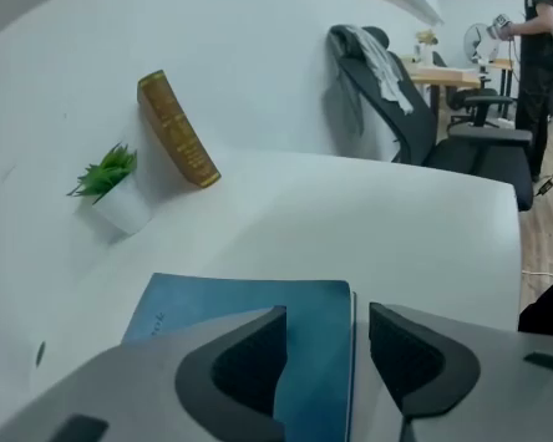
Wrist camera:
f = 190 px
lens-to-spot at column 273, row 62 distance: 19.6 inches
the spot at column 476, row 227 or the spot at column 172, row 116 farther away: the spot at column 172, row 116
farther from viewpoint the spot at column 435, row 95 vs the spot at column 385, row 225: the spot at column 435, row 95
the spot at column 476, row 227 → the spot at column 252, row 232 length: 9.7 inches
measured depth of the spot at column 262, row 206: 10.3 inches
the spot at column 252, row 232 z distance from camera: 9.1 inches
